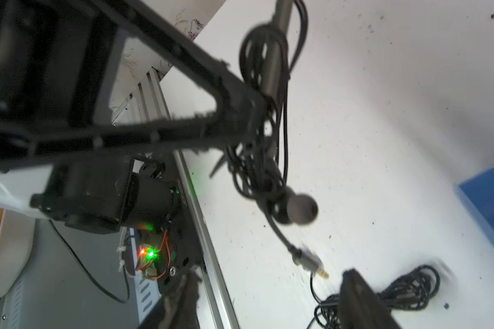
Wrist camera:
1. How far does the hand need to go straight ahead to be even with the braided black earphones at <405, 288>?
72 mm
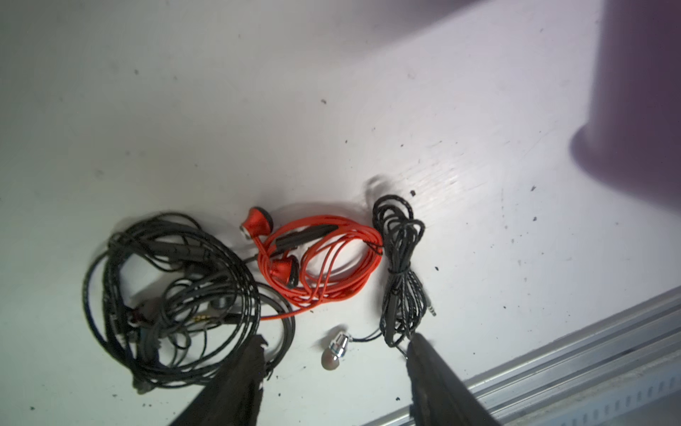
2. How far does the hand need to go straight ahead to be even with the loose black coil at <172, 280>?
39 mm
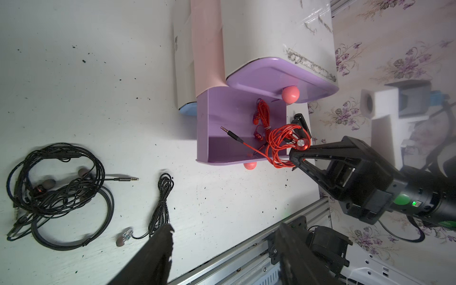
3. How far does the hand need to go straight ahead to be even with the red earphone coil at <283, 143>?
151 mm
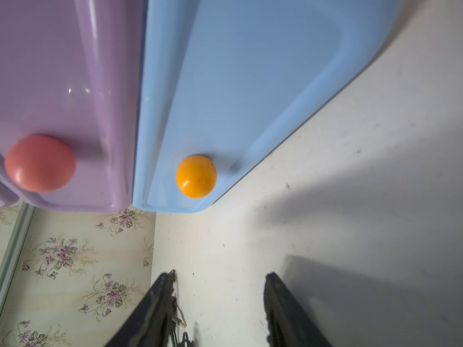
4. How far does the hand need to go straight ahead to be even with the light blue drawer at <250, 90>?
13 mm
